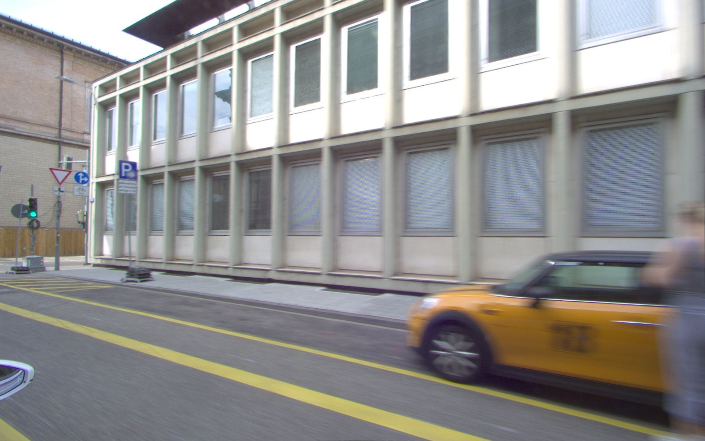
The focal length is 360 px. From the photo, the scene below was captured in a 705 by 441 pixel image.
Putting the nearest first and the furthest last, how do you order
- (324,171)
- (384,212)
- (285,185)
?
(384,212)
(324,171)
(285,185)

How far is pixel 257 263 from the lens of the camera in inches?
473

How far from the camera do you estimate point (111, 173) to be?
56.7ft

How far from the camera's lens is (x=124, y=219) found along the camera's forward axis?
651 inches

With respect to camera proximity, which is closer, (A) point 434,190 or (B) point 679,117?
(B) point 679,117

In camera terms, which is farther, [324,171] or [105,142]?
[105,142]

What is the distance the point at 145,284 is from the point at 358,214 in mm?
6846

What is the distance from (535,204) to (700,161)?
265cm

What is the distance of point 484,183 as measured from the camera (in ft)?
27.2

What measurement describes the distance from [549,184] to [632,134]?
1.66 meters

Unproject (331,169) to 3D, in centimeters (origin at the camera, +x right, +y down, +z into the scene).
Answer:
(-62, -158, 1032)

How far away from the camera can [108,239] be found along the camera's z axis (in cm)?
1724

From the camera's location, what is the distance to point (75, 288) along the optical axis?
1020 centimetres

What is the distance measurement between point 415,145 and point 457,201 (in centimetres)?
181

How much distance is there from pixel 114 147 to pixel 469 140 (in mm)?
17373

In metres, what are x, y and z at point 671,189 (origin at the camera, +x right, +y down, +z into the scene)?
(5.86, -0.66, 6.62)

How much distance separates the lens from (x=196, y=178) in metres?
13.4

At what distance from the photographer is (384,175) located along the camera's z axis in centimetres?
956

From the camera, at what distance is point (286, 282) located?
1118 centimetres

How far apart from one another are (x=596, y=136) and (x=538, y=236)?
2.45 meters

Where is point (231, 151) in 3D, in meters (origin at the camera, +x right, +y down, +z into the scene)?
(-4.34, -2.58, 12.87)

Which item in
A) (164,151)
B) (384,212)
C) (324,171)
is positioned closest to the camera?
(384,212)
